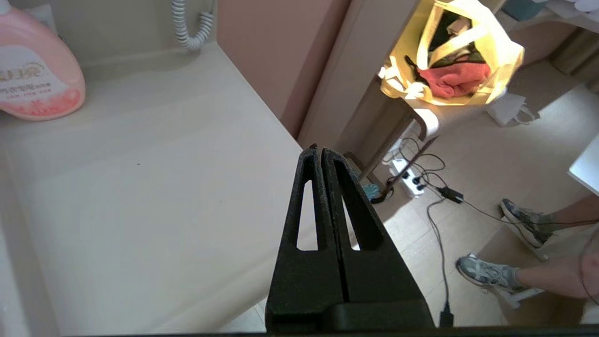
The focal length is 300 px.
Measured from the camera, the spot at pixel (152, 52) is 53.1 centimeters away.
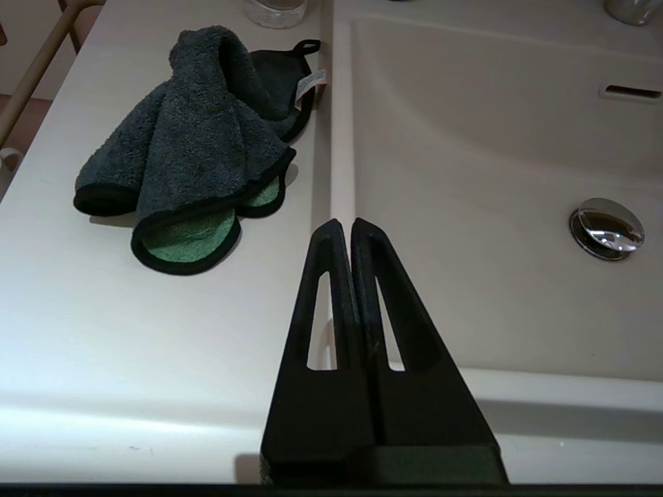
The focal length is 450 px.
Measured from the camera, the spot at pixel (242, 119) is 32.0 centimeters away.
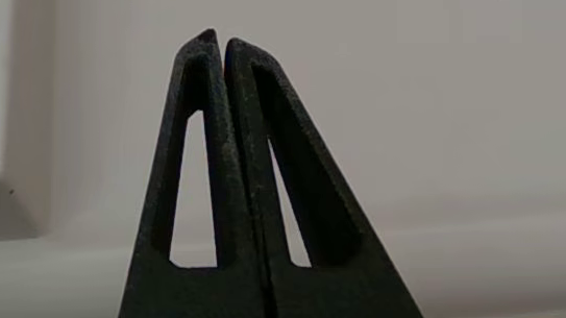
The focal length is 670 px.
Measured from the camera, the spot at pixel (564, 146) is 28.4 centimeters away.
